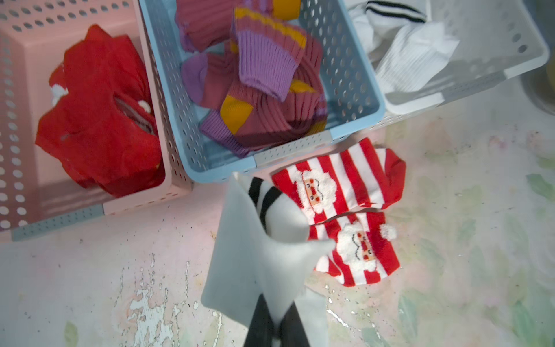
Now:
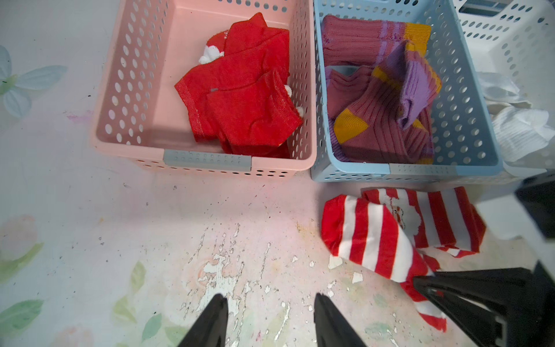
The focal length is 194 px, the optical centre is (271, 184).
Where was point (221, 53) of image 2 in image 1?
[66, 90]
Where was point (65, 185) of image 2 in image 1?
out of view
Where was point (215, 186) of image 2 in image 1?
[120, 225]
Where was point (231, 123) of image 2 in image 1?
[96, 165]
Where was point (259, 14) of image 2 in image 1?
[94, 26]
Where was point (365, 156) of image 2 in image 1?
[260, 141]
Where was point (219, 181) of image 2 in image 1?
[122, 219]
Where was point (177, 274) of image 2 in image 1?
[107, 320]
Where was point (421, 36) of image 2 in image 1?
out of view
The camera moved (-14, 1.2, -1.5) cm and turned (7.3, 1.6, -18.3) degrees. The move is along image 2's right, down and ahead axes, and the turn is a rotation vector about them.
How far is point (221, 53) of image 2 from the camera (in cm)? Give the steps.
Match in image 1: (66, 90)
Lens distortion: small, but non-square pixels can throw off triangulation
Depth by eye ≈ 25.1 cm
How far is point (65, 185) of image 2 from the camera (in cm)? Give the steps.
Match in image 1: out of view, so can't triangulate
Depth by eye ≈ 23.7 cm
